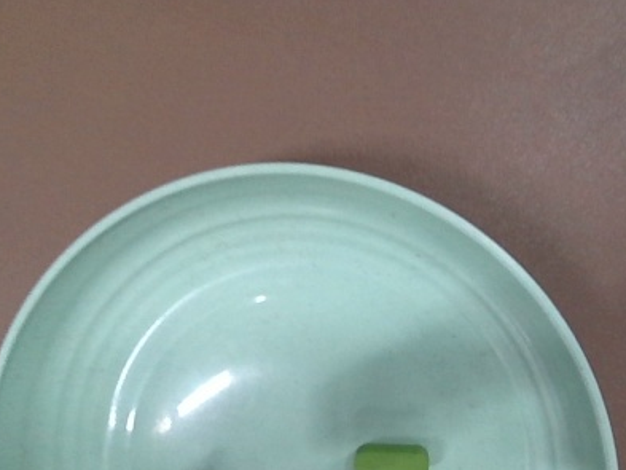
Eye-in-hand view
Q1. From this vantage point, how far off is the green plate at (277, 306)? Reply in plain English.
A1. Looking through the camera, the green plate at (277, 306) is about 205 mm away.

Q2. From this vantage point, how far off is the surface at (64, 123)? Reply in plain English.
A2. Looking through the camera, the surface at (64, 123) is about 230 mm away.

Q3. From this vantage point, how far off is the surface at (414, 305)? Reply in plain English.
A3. Looking through the camera, the surface at (414, 305) is about 194 mm away.

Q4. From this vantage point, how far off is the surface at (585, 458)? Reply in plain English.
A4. Looking through the camera, the surface at (585, 458) is about 168 mm away.

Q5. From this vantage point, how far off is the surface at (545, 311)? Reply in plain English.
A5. Looking through the camera, the surface at (545, 311) is about 167 mm away.

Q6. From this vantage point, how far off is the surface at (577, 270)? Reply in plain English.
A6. Looking through the camera, the surface at (577, 270) is about 191 mm away.

